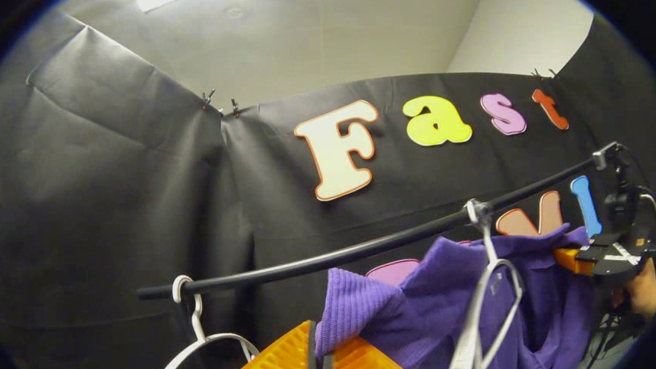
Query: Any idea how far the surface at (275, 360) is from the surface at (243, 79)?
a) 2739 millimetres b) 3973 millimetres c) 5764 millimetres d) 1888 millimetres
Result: d)
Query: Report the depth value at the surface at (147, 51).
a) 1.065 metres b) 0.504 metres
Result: a)
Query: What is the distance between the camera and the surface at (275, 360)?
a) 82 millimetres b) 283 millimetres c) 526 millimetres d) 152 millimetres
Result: a)
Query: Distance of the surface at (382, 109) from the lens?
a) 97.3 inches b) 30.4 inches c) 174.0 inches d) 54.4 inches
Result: b)
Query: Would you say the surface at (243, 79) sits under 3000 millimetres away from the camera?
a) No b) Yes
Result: b)
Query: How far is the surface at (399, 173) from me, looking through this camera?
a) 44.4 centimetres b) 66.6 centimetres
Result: b)
